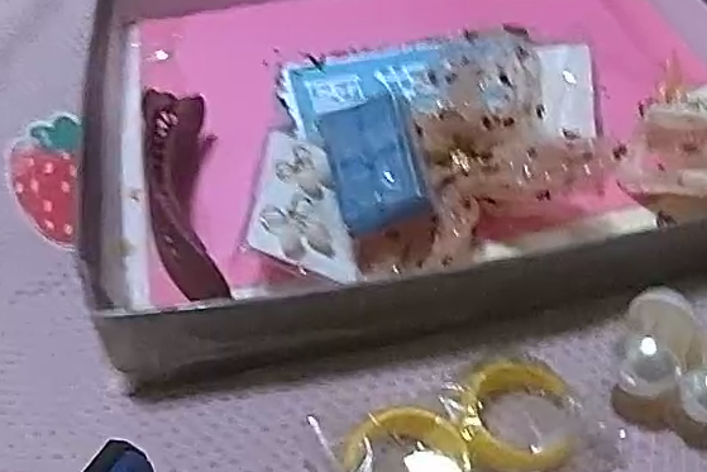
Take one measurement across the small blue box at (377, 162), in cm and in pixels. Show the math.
Actual size ≈ 2.9 cm
Endpoints: (333, 177), (417, 150)
Size in the image = sqrt((417 - 333)^2 + (177 - 150)^2) = 88 px
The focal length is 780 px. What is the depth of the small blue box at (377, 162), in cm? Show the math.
Depth = focal length * actual size / size in the image = 780 * 2.9 / 88 = 25.7 cm
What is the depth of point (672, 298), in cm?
24.0
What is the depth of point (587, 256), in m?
0.249
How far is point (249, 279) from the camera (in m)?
0.262
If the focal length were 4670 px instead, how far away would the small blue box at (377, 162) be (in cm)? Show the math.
Depth = focal length * actual size / size in the image = 4670 * 2.9 / 88 = 153.9 cm
